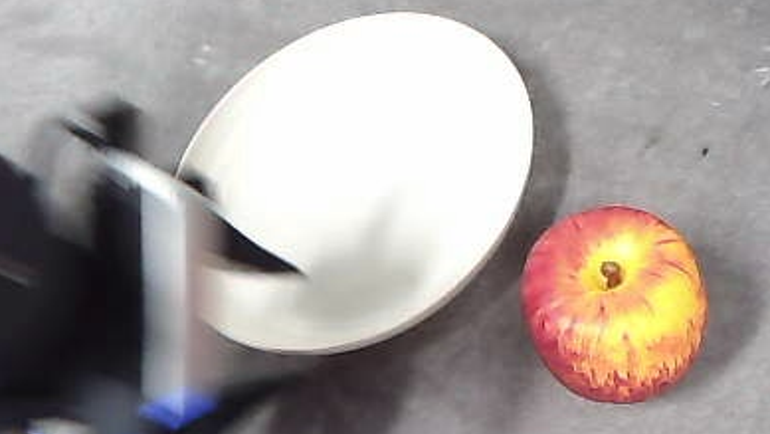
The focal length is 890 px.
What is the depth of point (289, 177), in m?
0.494
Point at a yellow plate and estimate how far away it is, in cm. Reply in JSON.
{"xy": [375, 139], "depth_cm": 48.4}
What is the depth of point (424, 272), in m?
0.434
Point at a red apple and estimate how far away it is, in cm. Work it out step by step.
Position in the image: (614, 300)
Edge pixels: (585, 210), (647, 398)
Size in the image = sqrt((647 - 585)**2 + (398 - 210)**2) = 198 px
Actual size ~ 7.6 cm
Depth = focal length * actual size / size in the image = 890 * 7.6 / 198 = 34.2 cm
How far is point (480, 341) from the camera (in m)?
0.410
